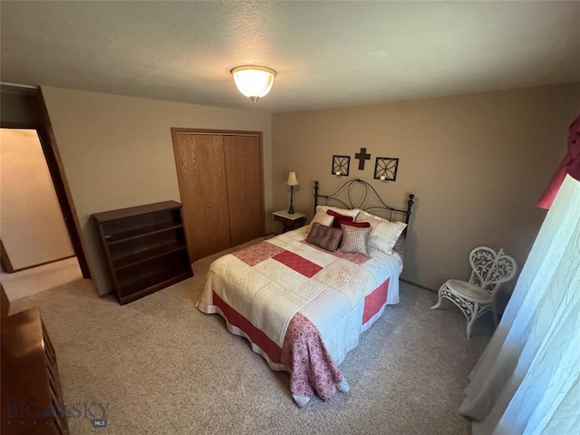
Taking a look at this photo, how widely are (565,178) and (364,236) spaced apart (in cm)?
153

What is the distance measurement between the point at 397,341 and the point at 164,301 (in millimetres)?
2555

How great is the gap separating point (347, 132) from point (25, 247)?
4933 millimetres

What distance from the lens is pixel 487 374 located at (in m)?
1.59

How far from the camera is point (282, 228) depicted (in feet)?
14.4

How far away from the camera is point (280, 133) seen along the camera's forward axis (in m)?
3.94

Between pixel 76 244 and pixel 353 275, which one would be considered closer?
pixel 353 275

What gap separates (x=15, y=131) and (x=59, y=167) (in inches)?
50.4

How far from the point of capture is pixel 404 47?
117 cm

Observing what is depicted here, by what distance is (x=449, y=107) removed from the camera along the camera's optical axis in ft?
7.71

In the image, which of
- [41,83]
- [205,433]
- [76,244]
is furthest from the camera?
[76,244]

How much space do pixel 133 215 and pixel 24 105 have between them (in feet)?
5.16

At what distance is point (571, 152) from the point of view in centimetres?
117

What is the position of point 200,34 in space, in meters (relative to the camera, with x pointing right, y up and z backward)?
(-0.41, 0.84, -1.04)

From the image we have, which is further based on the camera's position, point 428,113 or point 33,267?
point 33,267

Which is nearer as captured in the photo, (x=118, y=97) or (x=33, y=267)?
(x=118, y=97)

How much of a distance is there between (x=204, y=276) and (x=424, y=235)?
2941 mm

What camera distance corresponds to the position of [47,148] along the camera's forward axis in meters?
2.61

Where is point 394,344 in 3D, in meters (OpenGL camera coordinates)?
(0.98, -1.19, -2.11)

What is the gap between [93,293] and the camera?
278 centimetres

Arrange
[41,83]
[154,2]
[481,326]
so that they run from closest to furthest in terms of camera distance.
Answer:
[154,2]
[41,83]
[481,326]

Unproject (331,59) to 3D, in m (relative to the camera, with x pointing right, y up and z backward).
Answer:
(0.25, 0.95, -1.35)

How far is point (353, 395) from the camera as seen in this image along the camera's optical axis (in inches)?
66.4
